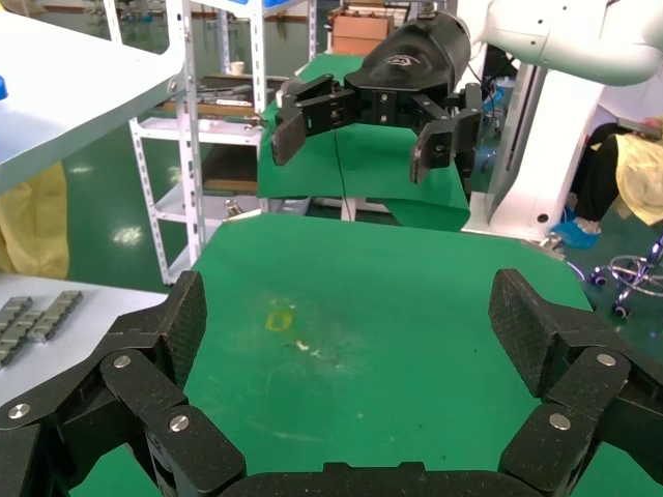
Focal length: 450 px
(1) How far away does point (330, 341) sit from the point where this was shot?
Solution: About 22.2 inches.
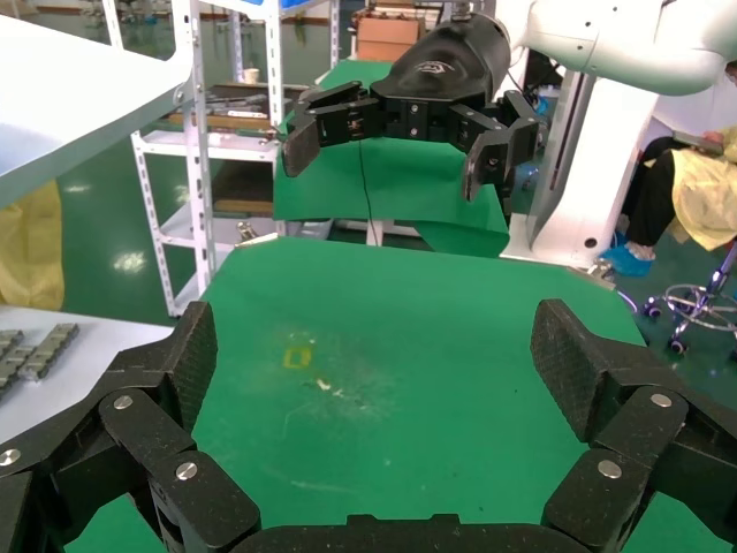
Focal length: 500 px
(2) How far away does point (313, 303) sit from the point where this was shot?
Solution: About 26.8 inches.
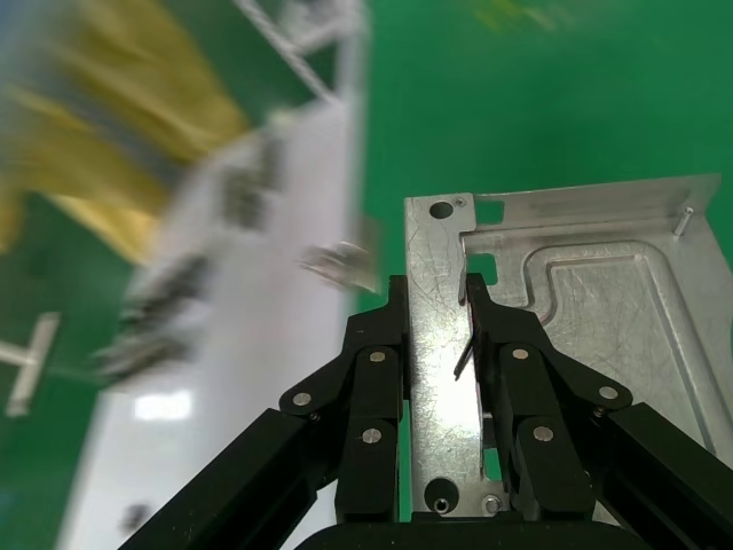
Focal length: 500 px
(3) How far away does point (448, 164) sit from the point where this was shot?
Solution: About 16.7 inches.
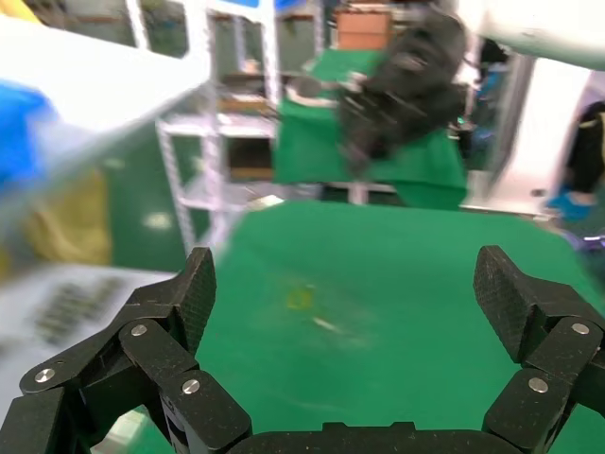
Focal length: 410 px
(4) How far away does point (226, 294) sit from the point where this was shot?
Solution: About 26.3 inches.
